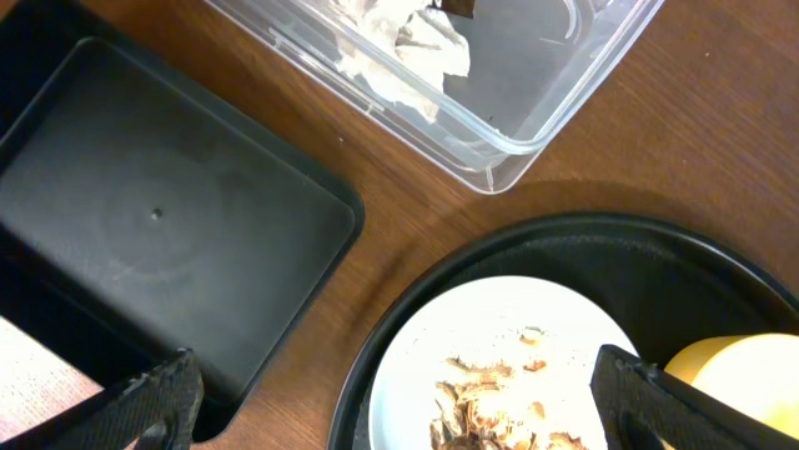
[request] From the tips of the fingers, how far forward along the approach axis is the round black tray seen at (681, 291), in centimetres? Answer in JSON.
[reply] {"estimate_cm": 16.9}
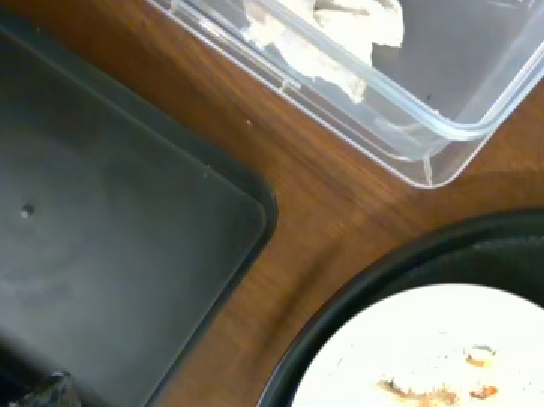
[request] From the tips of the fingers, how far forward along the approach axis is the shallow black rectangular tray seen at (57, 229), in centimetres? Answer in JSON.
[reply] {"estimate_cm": 19.1}
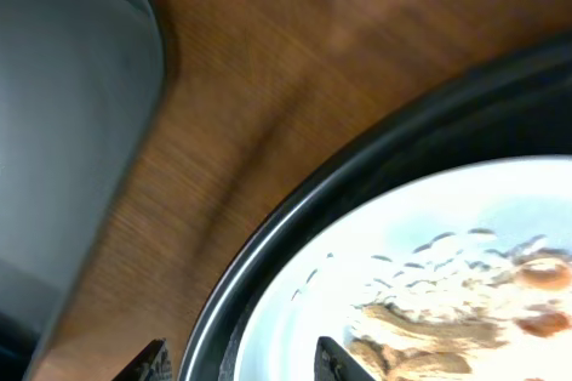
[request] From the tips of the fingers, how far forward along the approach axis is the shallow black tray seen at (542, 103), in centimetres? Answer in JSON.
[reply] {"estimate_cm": 5.0}
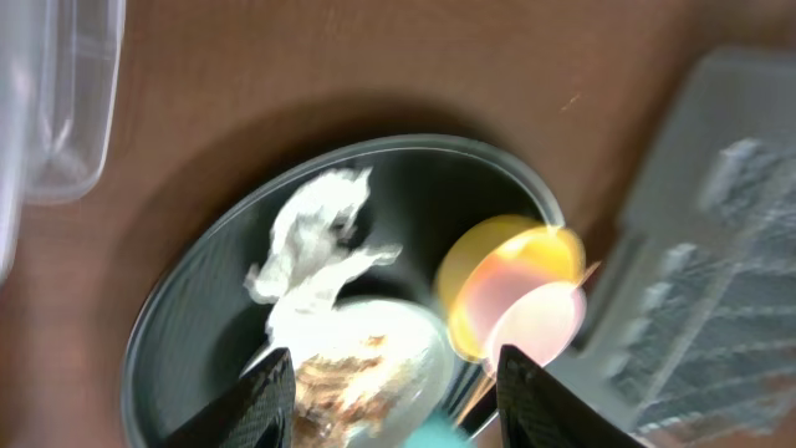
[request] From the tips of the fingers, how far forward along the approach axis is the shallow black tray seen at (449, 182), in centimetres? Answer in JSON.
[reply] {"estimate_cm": 20.5}
